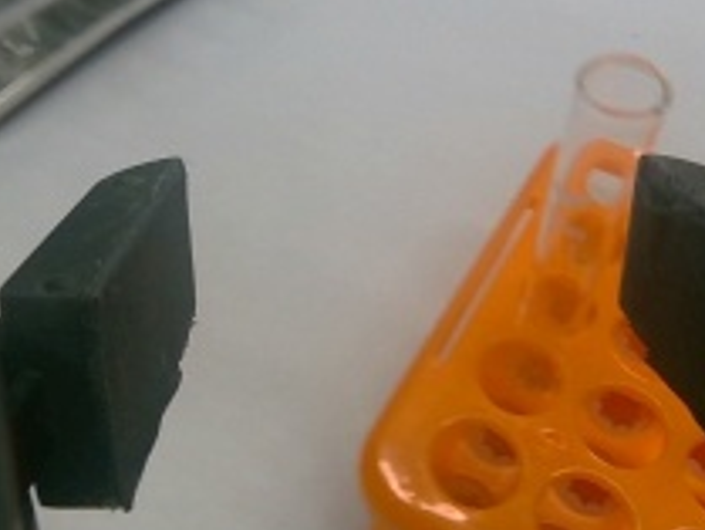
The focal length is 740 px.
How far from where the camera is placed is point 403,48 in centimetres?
30.6

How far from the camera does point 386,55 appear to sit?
11.96 inches

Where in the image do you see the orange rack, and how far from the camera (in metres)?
[521,454], 0.149 metres

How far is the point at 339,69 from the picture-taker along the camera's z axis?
0.298 metres

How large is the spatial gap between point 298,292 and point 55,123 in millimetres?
125

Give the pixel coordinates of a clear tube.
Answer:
(608, 150)

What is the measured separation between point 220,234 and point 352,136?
65 millimetres

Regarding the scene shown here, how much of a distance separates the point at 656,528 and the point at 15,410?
11.8cm

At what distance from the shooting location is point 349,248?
0.793 ft

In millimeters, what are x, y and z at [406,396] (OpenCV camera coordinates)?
(11, 28, 157)

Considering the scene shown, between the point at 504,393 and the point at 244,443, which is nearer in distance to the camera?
the point at 504,393

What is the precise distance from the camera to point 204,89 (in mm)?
290

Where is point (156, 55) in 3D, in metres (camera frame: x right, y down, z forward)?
(-0.082, -0.088, 0.303)

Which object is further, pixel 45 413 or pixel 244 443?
pixel 244 443

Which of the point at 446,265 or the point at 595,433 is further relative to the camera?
the point at 446,265

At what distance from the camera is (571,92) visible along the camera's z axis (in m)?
0.289

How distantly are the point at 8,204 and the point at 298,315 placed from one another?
11.2 cm

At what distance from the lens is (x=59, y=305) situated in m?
0.070

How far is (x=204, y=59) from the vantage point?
301mm
